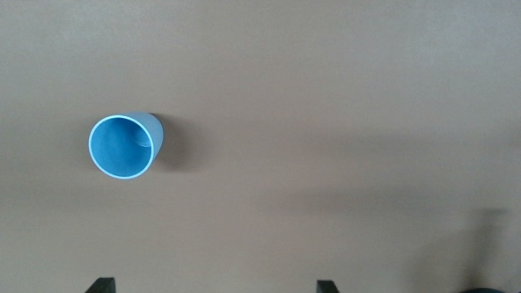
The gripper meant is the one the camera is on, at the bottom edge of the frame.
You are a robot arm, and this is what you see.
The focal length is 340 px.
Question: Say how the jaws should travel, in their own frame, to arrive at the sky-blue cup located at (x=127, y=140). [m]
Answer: 0.151 metres left / 0.056 metres up / 0.336 metres forward.

